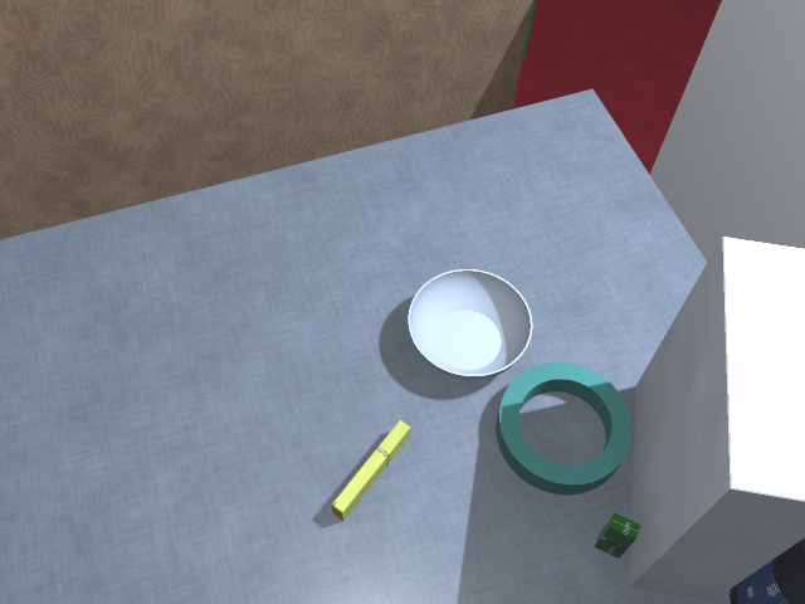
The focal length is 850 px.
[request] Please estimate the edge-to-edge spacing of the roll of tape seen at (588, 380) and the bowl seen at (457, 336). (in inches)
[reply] About 0.4 inches
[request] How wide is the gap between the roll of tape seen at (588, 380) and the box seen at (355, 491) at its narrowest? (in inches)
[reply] About 2.8 inches
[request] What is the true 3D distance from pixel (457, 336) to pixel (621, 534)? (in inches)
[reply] About 8.8 inches
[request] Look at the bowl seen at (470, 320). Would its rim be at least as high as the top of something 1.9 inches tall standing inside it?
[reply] No
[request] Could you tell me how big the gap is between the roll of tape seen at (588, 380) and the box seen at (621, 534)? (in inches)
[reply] About 1.3 inches
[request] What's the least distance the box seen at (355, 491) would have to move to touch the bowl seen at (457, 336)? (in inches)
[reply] About 2.1 inches
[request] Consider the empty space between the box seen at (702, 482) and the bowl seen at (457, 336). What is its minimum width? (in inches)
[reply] About 3.9 inches
